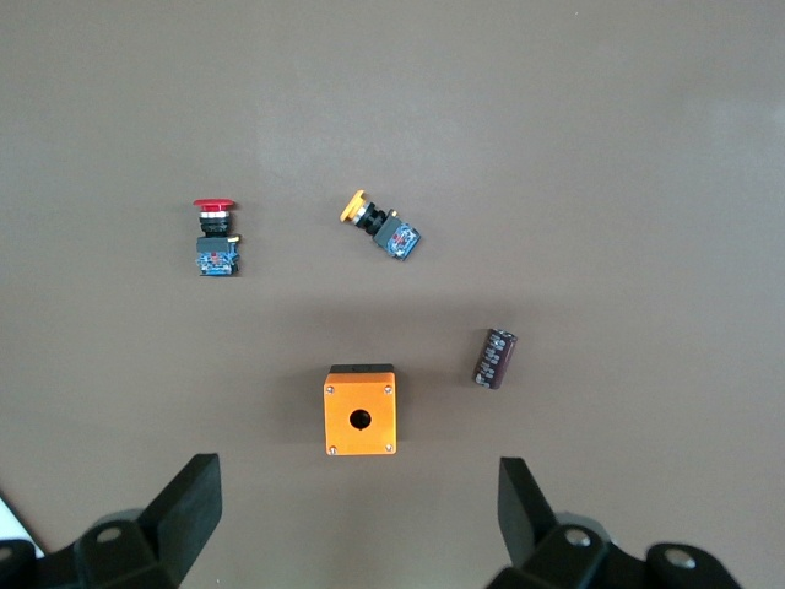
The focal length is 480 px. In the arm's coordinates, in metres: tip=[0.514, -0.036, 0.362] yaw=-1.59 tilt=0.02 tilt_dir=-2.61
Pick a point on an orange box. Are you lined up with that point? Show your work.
Orange box: at (358, 389)
Where the gripper would land: (378, 305)
Error right in the image ~ -0.021 m
Error up in the image ~ -0.077 m
Image right, in the arm's axes = (cos(yaw), sin(yaw)) = (cos(-1.59), sin(-1.59)) = (-0.019, -1.000)
Image up, in the arm's axes = (-sin(yaw), cos(yaw)) = (1.000, -0.019)
Move = error right * image right + error up * image up = -0.021 * (-0.019, -1.000) + (-0.077) * (1.000, -0.019) = (-0.077, 0.022) m
New position = tip + move = (0.514, -0.036) + (-0.077, 0.022) = (0.437, -0.014) m
Distance to move = sqrt((-0.077)**2 + 0.022**2) = 0.080 m
Lined up (within 0.02 m)? 0.080 >= 0.02, so no
